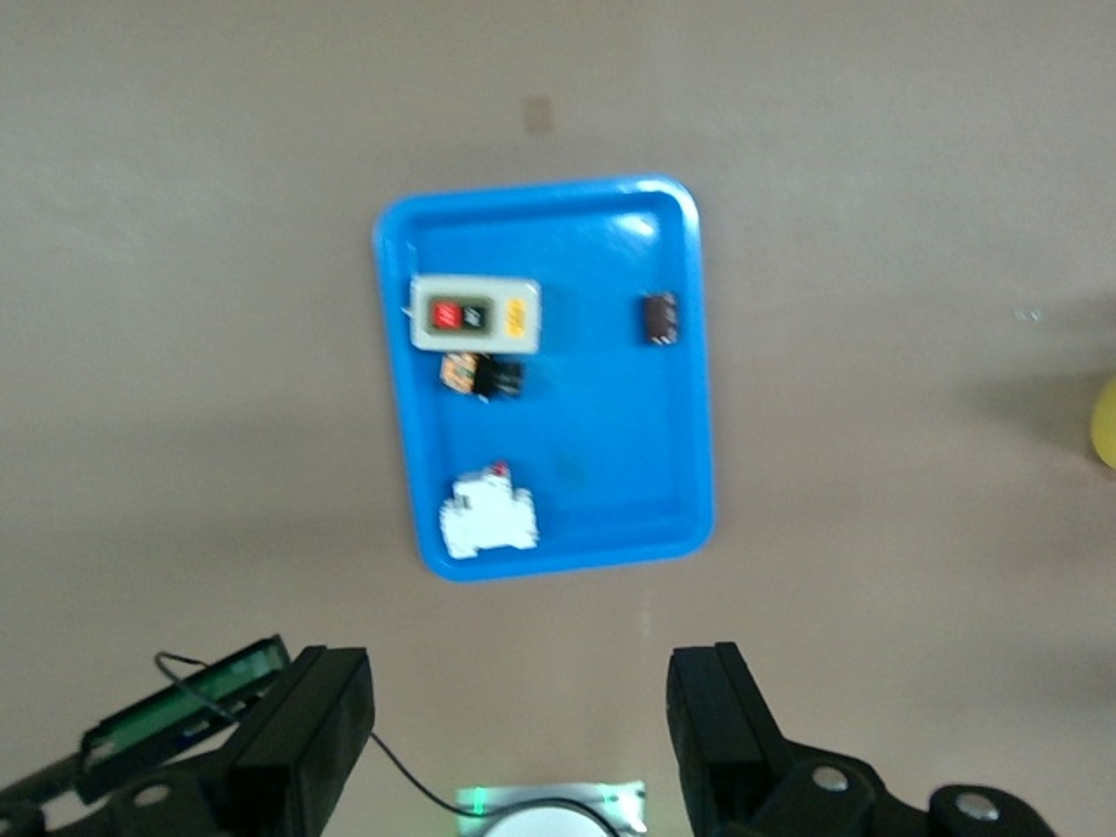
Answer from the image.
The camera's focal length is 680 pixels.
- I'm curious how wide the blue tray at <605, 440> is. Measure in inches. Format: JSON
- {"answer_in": 10.4}
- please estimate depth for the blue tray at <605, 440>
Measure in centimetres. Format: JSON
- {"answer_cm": 61.7}
